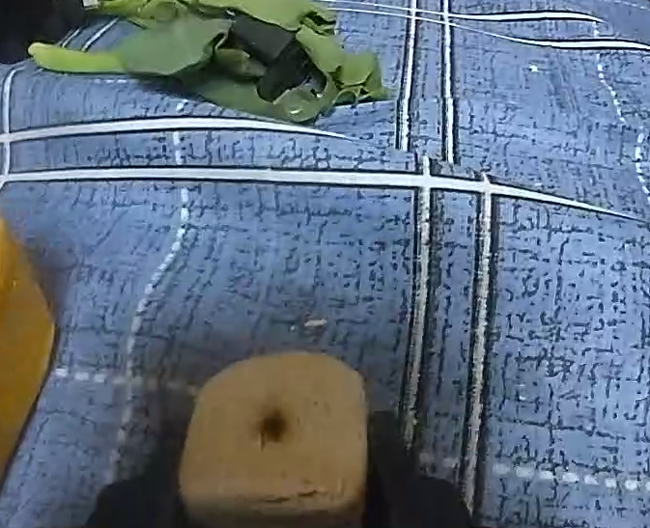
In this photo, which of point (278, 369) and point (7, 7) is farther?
point (7, 7)

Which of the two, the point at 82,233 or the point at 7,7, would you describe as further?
the point at 7,7

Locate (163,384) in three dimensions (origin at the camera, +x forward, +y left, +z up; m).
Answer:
(0.132, 0.037, -0.028)

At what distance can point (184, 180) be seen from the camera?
0.17m

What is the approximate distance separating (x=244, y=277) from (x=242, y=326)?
0.049ft

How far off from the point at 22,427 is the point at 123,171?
3.27 inches

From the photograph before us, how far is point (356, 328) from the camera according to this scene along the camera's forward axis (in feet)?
0.47

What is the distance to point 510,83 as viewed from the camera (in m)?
0.21

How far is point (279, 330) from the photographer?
14.2cm

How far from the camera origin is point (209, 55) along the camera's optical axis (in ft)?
0.61

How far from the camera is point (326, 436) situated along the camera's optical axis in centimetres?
9.4

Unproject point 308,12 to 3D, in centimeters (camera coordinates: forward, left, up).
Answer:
(19.9, 0.5, 9.0)

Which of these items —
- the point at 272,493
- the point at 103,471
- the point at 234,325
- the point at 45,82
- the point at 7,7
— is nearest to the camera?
the point at 272,493

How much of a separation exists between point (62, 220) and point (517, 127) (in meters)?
0.15

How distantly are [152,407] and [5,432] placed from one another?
35mm

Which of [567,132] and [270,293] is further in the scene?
[567,132]

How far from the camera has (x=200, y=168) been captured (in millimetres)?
166

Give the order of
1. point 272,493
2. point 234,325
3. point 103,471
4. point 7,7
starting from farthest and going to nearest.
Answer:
point 7,7 → point 234,325 → point 103,471 → point 272,493

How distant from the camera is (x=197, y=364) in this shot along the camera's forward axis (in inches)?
5.31

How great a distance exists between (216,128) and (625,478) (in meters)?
0.14

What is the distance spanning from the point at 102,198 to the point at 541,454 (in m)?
0.14

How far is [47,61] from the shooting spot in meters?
0.22

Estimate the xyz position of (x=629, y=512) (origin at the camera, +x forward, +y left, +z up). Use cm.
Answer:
(11.2, -6.9, -5.5)
